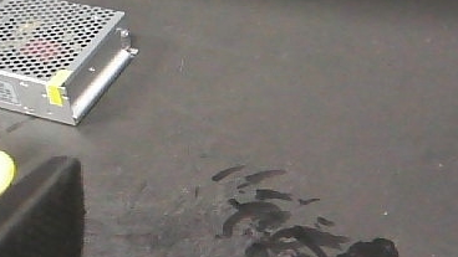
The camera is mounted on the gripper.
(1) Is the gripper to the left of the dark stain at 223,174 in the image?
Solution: Nope
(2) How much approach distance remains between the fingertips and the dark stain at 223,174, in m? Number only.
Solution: 0.265
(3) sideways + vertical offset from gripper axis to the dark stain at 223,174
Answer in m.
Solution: left: 0.036, down: 0.166
